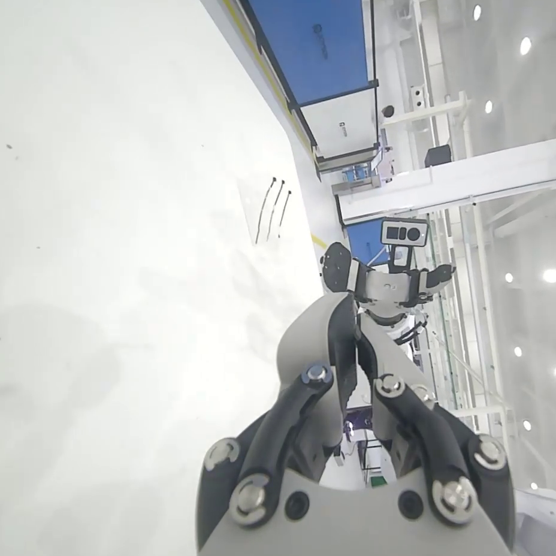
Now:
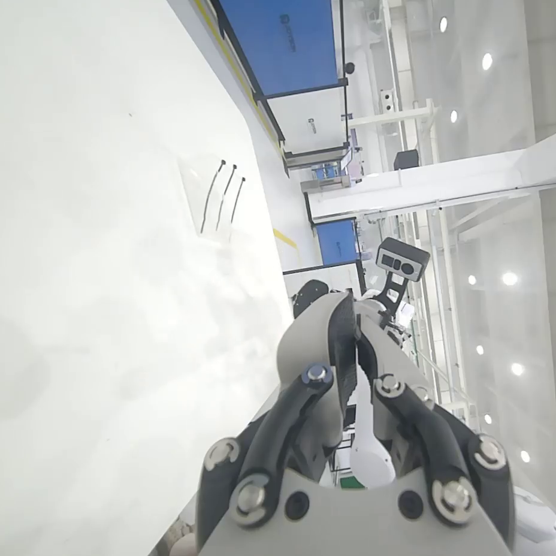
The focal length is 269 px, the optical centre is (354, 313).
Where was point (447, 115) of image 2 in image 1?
[482, 106]
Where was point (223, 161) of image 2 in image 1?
[274, 178]
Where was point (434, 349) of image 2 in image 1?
[467, 350]
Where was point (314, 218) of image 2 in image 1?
[344, 220]
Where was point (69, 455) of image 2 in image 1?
[167, 436]
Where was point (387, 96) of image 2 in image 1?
[417, 92]
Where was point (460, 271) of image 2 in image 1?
[496, 268]
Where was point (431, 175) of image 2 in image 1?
[464, 170]
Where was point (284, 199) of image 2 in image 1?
[316, 203]
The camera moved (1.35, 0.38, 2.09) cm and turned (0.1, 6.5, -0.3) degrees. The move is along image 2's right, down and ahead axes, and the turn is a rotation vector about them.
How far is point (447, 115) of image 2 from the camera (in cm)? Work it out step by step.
In image 1: (482, 106)
Lens distortion: small
Corrected for the turn = (482, 106) rotated by (-0.1, -6.5, 0.3) degrees = (447, 117)
Shift in y = 117 − 115 = 2 px, too small to triangulate
Depth by eye ≈ 446.4 cm
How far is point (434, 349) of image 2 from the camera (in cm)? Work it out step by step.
In image 1: (467, 350)
Lens distortion: small
Corrected for the turn = (467, 350) rotated by (-0.1, -6.5, 0.3) degrees = (432, 349)
Shift in x = 432 − 434 = -2 px, too small to triangulate
Depth by eye ≈ 587.1 cm
